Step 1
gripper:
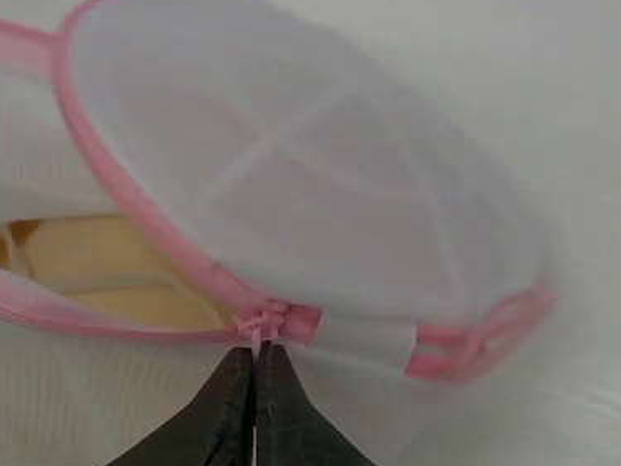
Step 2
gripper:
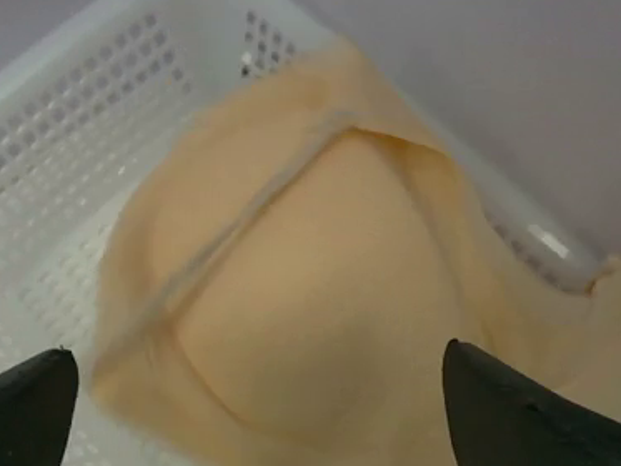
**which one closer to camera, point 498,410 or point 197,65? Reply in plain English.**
Point 498,410.

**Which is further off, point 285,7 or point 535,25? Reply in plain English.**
That's point 285,7.

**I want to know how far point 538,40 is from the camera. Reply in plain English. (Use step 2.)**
Its depth is about 9.3 inches.

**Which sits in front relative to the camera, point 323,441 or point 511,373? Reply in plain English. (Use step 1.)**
Pretty sure it's point 323,441.

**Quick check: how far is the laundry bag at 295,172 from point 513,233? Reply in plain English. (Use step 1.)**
Looks like 3.3 inches.

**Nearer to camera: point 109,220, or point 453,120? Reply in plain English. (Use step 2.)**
It's point 453,120.

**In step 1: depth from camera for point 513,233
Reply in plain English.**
It's about 9.5 inches away.

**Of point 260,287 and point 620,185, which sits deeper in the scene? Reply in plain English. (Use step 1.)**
Point 620,185, it's more distant.

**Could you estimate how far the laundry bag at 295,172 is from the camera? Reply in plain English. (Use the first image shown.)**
Depth: 9.0 inches.

